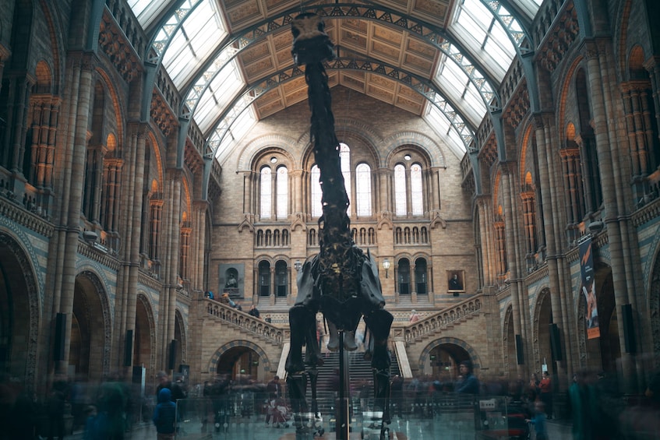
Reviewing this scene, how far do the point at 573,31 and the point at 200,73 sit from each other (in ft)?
54.7

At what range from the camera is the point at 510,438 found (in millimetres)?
10109

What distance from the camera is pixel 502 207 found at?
32.0 meters

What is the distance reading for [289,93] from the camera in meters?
41.1

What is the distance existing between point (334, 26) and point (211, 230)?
14285 millimetres

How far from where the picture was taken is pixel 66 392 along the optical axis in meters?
15.7

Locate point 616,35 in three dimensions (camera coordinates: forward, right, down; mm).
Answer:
(18516, 8191, -5275)

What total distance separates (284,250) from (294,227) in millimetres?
1508

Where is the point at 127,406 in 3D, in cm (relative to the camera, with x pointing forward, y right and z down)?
(1098, -343, 316)

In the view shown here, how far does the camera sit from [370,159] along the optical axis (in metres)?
41.6

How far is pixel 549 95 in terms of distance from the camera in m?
24.2

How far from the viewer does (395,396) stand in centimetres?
1056

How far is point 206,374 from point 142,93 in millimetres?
14810

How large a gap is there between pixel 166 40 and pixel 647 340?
66.7 feet

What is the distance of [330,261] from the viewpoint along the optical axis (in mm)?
10531

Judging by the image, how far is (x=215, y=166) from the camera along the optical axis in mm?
39094

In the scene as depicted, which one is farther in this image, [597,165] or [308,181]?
[308,181]

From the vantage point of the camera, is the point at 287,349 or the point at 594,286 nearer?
the point at 594,286

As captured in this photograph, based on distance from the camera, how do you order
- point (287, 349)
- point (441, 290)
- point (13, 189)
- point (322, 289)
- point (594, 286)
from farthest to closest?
1. point (441, 290)
2. point (287, 349)
3. point (594, 286)
4. point (13, 189)
5. point (322, 289)

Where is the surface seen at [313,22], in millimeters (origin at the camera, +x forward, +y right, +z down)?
(9602, -242, -2932)

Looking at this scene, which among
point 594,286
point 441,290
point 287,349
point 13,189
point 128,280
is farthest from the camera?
point 441,290

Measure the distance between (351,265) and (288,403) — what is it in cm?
247

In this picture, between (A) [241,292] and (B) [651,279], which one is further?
(A) [241,292]
